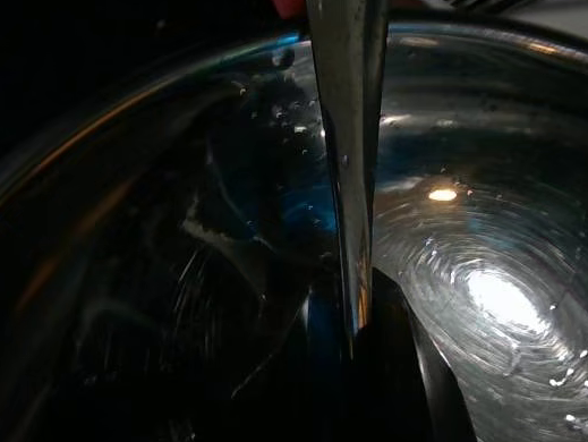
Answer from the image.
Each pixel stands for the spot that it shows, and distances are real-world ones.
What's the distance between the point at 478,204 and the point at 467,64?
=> roughly 4.0 centimetres
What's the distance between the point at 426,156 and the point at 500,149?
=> roughly 2.0 centimetres
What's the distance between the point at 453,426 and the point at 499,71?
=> roughly 8.9 centimetres
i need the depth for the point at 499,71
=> roughly 11.4 centimetres
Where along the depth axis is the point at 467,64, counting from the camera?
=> roughly 11.7 centimetres
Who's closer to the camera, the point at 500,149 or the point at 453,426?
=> the point at 453,426
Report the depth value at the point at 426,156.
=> roughly 13.4 centimetres
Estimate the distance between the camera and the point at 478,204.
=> roughly 13.1 centimetres
